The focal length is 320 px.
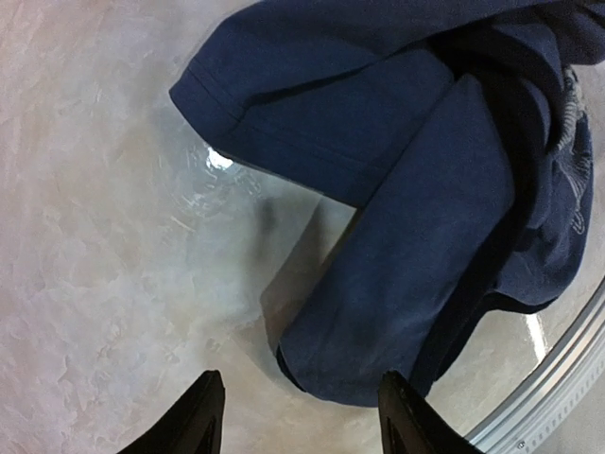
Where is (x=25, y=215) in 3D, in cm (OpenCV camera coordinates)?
(-17.5, -0.4, 15.3)

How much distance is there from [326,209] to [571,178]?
159 millimetres

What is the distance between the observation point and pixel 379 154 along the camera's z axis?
16.0cm

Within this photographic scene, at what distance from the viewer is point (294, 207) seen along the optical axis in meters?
0.178

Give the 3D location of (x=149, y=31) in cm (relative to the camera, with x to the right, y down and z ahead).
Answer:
(-9.0, -11.4, 15.5)

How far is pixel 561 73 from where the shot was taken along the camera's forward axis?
0.398 feet

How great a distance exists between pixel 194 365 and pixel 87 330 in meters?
0.074

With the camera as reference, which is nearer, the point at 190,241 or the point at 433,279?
the point at 433,279

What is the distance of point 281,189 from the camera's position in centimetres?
17.6

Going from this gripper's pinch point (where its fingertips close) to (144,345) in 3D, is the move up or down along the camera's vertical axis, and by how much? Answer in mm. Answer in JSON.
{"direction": "down", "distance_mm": 23}

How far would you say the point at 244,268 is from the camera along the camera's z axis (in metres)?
0.177

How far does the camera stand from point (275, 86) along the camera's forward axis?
0.460ft

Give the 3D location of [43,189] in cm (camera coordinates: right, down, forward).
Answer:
(-15.8, -2.0, 15.4)

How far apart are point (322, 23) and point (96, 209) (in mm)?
158

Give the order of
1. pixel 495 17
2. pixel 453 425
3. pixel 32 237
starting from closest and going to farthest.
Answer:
pixel 495 17 → pixel 32 237 → pixel 453 425

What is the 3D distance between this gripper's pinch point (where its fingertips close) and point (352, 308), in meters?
0.064

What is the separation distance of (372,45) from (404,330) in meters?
0.148

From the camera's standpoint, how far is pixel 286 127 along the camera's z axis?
15.9cm

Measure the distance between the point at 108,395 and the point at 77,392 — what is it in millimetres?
26

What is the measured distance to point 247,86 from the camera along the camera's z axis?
0.136 metres

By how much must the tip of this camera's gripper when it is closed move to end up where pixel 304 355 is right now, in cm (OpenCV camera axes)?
(0.2, 1.7, 6.7)

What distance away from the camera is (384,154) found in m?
0.159

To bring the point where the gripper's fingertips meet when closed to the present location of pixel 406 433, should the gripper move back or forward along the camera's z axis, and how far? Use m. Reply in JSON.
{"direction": "back", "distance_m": 0.025}

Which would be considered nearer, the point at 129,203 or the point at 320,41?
the point at 320,41

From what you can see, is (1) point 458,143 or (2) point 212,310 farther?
(2) point 212,310

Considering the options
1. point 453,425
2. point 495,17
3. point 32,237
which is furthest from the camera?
point 453,425

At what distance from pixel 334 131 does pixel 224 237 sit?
8.2cm
